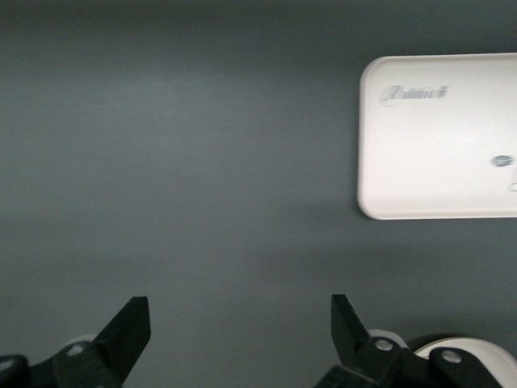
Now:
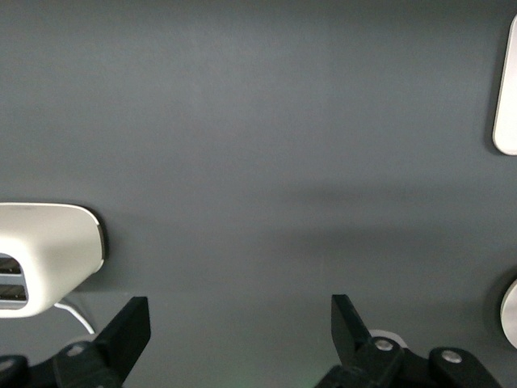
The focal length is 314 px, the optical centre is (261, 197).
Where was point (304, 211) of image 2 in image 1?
[159, 281]
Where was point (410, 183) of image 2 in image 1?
[276, 250]
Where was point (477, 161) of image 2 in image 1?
[347, 225]
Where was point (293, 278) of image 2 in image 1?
[155, 358]
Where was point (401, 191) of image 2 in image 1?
[266, 259]
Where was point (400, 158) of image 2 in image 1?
[261, 223]
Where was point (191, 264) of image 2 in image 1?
[37, 342]
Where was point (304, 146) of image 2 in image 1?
[154, 209]
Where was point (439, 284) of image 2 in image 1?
[321, 365]
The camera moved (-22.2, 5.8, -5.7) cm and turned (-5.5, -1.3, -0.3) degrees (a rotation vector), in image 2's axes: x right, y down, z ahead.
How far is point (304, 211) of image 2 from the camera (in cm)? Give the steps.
Match in image 1: (159, 281)
Lens distortion: small
Corrected for the turn = (159, 281) rotated by (5.5, 1.3, 0.3) degrees = (168, 248)
Disparity in x = 168 - 304 = -136 px
Pixels from centre = 168 - 261 = -93 px
Depth = (focal length * move right - pixels from centre * move ahead) / disparity = (314 * (-22.2) - (-93) * (-5.7)) / (-136) = (-6970.8 - 530.1) / (-136) = -7500.9 / (-136) = 55.2 cm
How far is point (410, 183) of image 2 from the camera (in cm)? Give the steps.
Match in image 1: (276, 250)
Lens distortion: small
Corrected for the turn = (276, 250) rotated by (5.5, 1.3, 0.3) degrees = (283, 220)
Disparity in x = 283 - 410 = -127 px
Pixels from centre = 283 - 261 = 22 px
Depth = (focal length * move right - pixels from centre * move ahead) / disparity = (314 * (-22.2) - 22 * (-5.7)) / (-127) = (-6970.8 - (-125.4)) / (-127) = -6845.4 / (-127) = 53.9 cm
